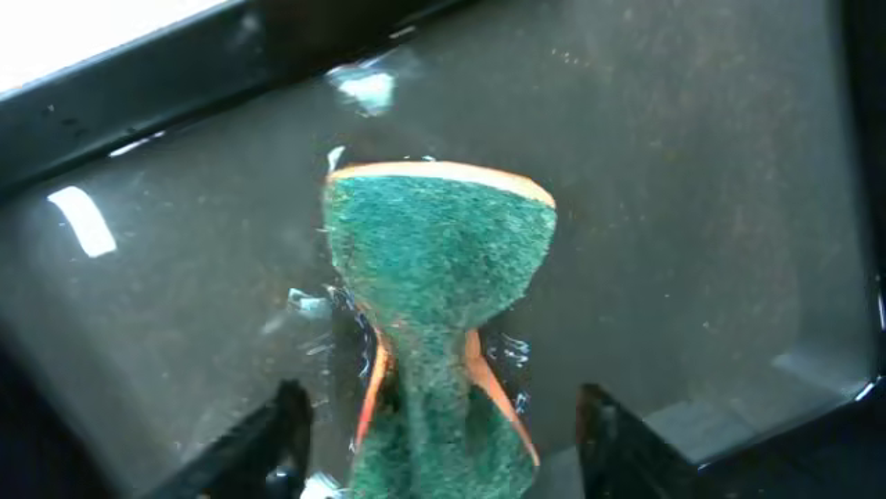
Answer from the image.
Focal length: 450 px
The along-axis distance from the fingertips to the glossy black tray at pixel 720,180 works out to 6.3 cm.
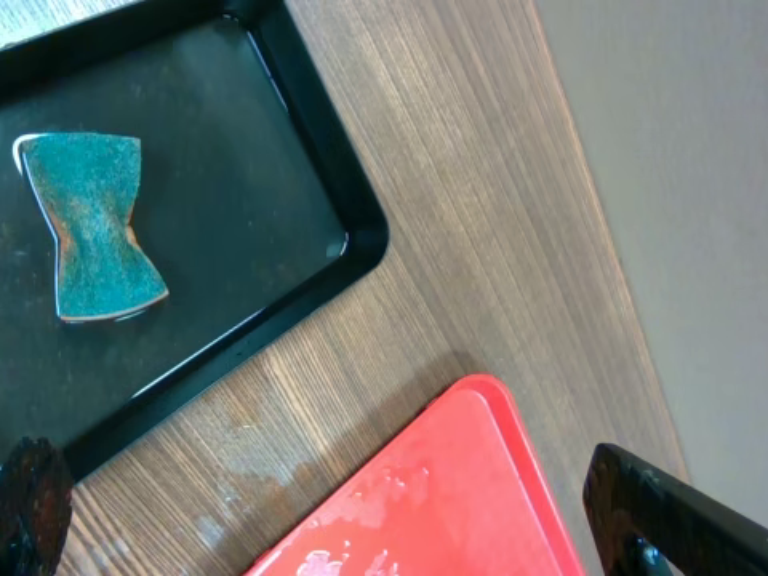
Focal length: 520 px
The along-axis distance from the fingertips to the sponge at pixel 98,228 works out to 17.2 cm.
